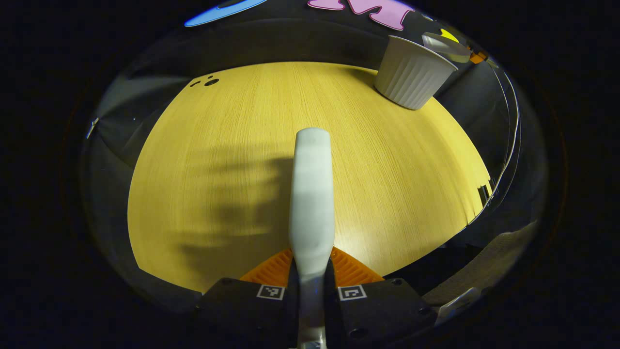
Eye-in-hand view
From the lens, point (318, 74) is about 38 cm away.
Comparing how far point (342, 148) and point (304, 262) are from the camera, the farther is point (342, 148).
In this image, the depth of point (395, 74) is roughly 26 cm.
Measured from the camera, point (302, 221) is 11 cm away.
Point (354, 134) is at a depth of 28 cm.
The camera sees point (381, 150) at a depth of 27 cm.
